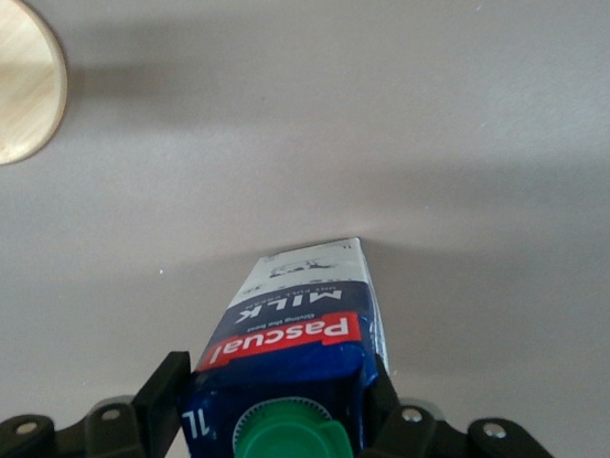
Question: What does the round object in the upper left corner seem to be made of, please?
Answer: Light-coloured wood.

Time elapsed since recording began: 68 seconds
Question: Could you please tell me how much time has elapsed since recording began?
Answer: 68 seconds.

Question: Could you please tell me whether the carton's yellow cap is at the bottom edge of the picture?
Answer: The cap there is green, not yellow.

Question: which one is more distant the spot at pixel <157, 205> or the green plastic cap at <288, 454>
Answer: The farther one is the spot at pixel <157, 205>.

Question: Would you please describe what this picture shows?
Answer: A gripper's black fingers are around a blue, white and red Pascual milk carton above a plain grey surface, with part of a round, pale wooden object at the upper left.

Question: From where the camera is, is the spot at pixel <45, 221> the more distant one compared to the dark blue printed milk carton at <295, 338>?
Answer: Yes.

